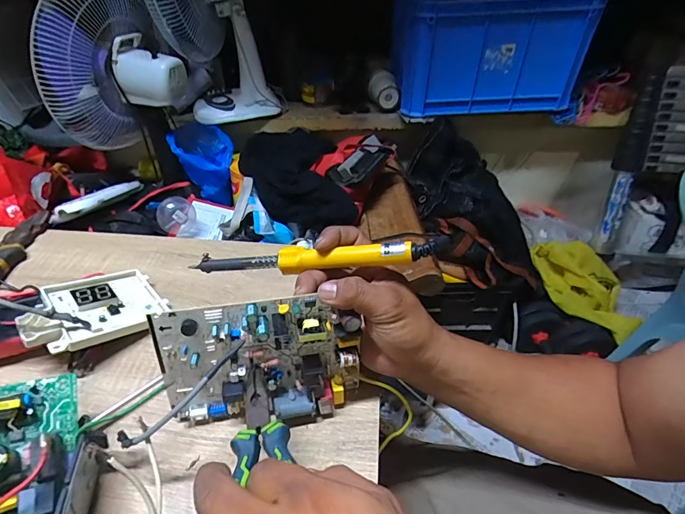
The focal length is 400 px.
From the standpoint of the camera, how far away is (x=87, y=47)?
862 millimetres

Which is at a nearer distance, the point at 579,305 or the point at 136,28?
the point at 136,28

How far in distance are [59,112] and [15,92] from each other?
309 millimetres

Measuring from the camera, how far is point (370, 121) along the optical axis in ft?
4.106

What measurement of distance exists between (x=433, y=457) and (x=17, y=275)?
0.584 meters

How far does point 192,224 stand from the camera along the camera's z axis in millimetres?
1034

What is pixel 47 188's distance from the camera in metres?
1.038

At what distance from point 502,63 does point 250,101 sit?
78.4cm

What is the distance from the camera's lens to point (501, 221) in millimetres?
1214

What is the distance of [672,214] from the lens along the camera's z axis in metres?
1.406

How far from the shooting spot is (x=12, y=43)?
3.217 ft

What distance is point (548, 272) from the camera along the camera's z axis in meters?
1.359

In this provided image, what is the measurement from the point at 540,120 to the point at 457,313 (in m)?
0.666

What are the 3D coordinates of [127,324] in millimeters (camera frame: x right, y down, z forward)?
(-232, 73, 417)

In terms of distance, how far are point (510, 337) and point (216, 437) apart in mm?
1181

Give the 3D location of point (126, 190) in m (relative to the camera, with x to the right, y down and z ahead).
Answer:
(-0.615, -0.189, 1.100)

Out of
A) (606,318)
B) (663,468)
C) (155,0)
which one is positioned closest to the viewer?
(663,468)

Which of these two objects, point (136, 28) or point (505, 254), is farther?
point (505, 254)

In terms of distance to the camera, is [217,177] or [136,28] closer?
[136,28]

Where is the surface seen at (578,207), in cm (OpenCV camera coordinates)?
(93.4, -19.8, 164.1)

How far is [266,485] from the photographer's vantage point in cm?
22.2

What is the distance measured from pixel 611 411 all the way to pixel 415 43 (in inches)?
42.12

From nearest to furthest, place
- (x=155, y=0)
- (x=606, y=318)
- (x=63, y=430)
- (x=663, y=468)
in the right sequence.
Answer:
(x=63, y=430), (x=663, y=468), (x=155, y=0), (x=606, y=318)
